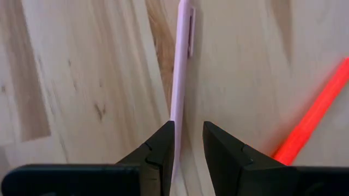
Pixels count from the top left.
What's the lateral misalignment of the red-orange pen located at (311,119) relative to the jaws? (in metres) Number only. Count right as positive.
0.094

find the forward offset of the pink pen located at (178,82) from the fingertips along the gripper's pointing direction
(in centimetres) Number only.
3.5

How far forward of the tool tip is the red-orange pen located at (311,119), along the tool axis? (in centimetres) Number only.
2.4

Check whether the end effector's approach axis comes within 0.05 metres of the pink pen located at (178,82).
Yes.

